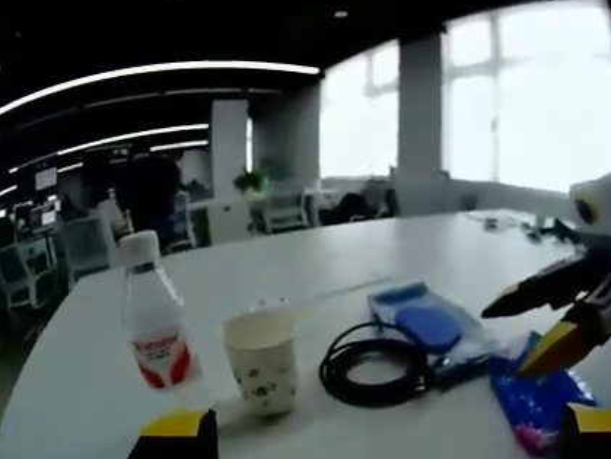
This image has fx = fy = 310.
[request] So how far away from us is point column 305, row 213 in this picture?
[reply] 3563 millimetres.
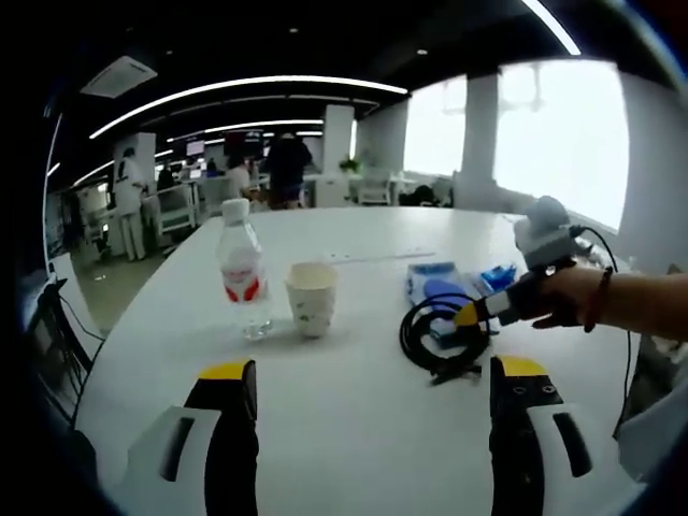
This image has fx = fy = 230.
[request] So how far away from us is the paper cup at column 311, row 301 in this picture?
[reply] 252 millimetres.
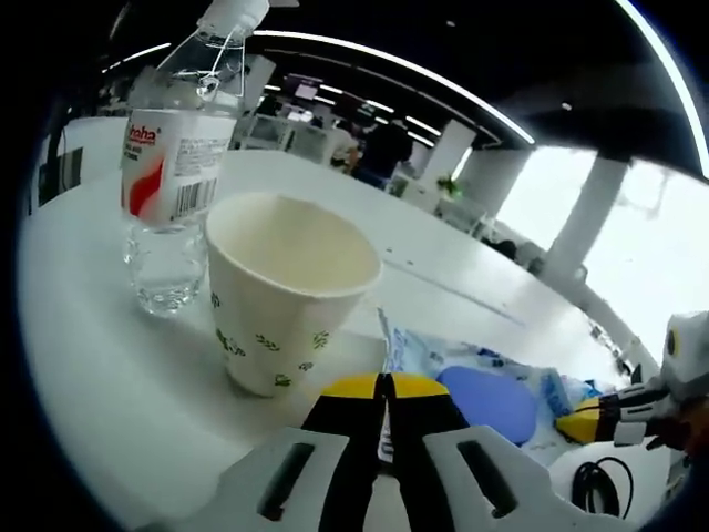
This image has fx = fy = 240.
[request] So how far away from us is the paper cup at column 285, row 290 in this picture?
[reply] 56 millimetres.
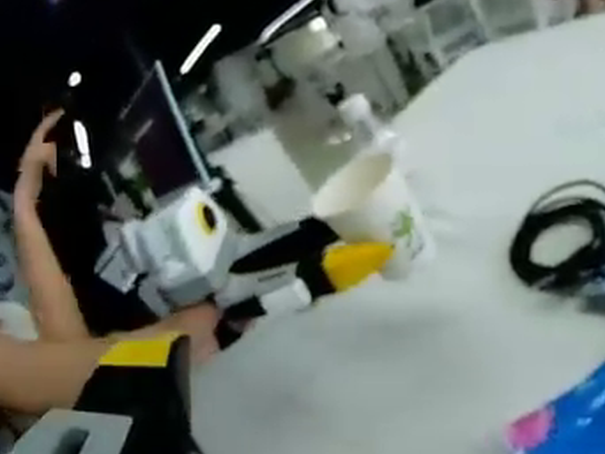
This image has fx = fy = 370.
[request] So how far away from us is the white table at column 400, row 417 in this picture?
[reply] 258 millimetres.
